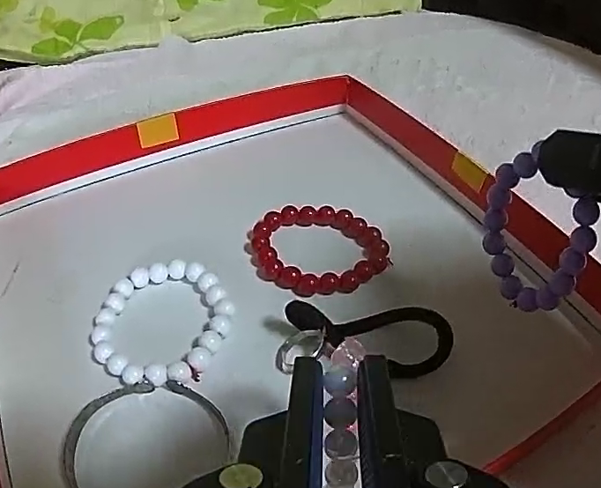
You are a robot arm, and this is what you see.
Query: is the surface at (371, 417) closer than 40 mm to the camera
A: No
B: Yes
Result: A: No
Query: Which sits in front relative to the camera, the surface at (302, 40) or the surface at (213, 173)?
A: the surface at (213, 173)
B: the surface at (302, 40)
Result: A: the surface at (213, 173)
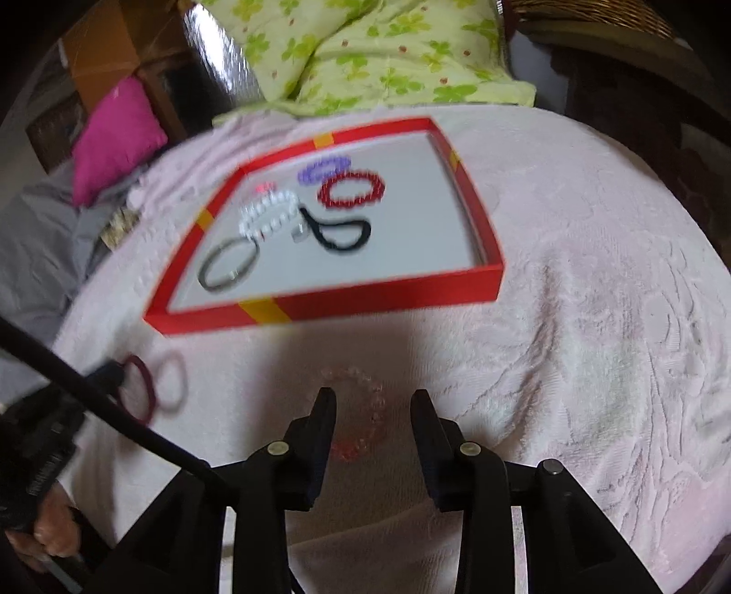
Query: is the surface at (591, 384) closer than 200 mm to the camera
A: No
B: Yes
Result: B: Yes
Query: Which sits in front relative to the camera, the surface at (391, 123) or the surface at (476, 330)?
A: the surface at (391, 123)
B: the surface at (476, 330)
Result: B: the surface at (476, 330)
